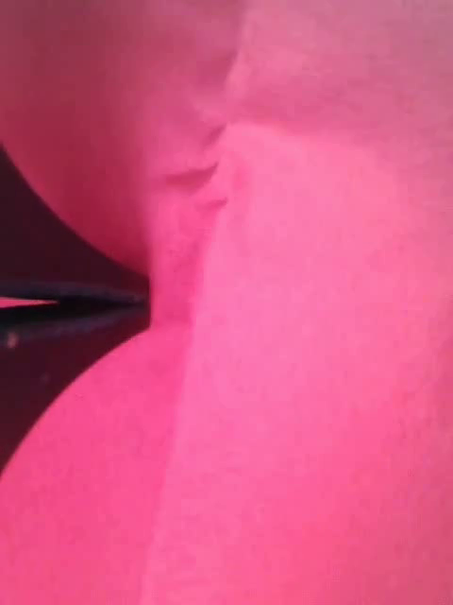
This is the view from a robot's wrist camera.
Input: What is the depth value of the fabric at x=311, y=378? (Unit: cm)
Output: 10.8 cm.
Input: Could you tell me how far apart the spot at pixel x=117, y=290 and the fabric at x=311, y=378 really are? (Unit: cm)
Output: 4.8 cm.
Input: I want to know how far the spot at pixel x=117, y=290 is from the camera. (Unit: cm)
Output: 9.7 cm.
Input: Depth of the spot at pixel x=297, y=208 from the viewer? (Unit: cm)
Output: 10.8 cm.
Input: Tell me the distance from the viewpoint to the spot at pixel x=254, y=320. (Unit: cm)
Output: 10.9 cm.
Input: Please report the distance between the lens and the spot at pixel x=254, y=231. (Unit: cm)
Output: 10.9 cm.
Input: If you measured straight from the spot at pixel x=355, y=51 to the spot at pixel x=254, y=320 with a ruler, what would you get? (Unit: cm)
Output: 6.5 cm.
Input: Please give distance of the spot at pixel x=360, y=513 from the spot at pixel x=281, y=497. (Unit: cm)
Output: 1.8 cm.
